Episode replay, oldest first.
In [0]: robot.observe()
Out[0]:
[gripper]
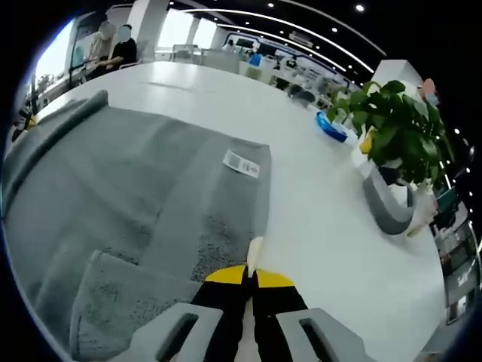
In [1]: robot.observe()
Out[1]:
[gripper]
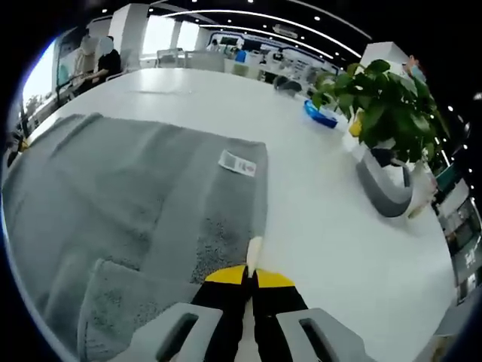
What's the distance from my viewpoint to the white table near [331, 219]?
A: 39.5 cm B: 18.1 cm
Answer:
B
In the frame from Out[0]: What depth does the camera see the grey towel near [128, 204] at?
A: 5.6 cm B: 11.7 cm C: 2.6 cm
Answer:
B
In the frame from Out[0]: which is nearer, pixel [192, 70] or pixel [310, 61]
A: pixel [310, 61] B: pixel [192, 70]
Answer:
B
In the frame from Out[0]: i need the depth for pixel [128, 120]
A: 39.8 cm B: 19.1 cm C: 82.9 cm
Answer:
B
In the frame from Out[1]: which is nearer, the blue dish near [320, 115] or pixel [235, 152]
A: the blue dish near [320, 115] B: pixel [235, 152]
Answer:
B
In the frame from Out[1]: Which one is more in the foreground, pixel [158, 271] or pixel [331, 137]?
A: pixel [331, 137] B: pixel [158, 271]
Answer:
B
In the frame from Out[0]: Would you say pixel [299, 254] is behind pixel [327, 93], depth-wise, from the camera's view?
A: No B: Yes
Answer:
A
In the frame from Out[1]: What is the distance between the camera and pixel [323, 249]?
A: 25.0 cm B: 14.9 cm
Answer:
B
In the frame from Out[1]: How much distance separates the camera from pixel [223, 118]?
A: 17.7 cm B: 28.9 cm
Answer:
B
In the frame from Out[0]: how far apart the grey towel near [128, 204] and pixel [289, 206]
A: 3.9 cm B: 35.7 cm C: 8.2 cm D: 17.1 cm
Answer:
D
